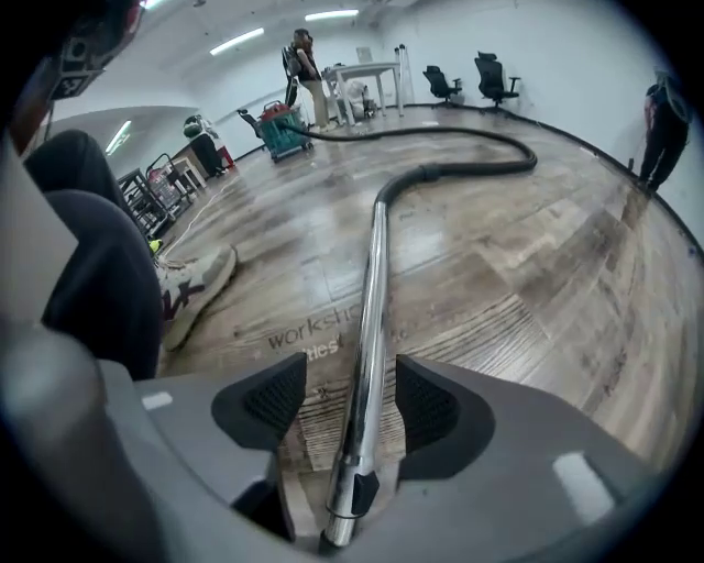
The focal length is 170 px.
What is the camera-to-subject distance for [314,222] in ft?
1.35

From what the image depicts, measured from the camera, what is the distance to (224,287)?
0.36 meters

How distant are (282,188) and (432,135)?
0.91m

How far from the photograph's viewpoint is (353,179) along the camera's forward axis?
52.8cm

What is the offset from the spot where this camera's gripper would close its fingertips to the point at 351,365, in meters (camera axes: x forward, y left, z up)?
(0.089, -0.007, -0.057)

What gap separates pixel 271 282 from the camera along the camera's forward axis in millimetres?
322

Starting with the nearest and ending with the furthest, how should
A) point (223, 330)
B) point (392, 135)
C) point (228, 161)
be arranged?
point (223, 330), point (392, 135), point (228, 161)

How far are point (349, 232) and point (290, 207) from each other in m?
0.28

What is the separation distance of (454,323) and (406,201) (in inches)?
11.96

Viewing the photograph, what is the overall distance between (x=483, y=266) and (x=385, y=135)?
3.644ft

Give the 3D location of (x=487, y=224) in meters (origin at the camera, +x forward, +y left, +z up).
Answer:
(0.270, -0.269, 0.104)

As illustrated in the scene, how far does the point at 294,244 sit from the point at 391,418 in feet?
1.21

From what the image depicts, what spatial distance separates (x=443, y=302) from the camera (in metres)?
0.21

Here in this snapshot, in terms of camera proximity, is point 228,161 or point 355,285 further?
point 228,161

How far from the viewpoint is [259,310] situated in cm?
28.6

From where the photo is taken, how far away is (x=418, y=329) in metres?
0.20

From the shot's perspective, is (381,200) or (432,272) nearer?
(432,272)

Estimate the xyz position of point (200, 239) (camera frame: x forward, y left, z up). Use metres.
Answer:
(0.611, 0.698, 0.177)

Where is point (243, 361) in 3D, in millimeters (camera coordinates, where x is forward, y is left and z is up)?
(230, 177, -137)

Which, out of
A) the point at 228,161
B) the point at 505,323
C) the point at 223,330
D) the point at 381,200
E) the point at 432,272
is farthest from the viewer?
the point at 228,161

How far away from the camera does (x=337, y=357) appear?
0.672 feet

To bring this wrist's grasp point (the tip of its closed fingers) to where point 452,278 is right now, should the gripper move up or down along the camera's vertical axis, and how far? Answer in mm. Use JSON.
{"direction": "up", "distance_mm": 51}

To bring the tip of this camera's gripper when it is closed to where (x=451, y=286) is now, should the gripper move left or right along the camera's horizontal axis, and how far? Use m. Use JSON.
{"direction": "right", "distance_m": 0.152}

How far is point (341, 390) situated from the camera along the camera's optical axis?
179 mm

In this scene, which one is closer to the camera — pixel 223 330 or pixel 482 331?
pixel 482 331

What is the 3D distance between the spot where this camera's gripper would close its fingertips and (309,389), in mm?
130

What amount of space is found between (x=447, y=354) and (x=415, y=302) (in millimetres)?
79
